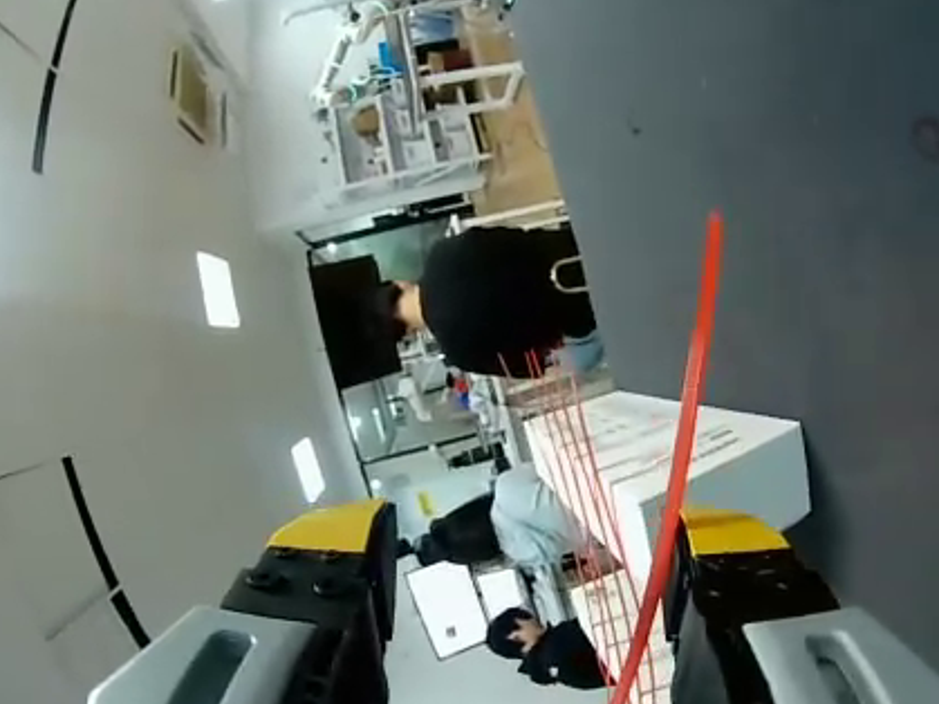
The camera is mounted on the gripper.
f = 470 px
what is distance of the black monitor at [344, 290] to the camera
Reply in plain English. Depth: 218.1cm.
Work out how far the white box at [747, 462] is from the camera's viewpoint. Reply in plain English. The camera is 22.2cm from the white box at [747, 462].
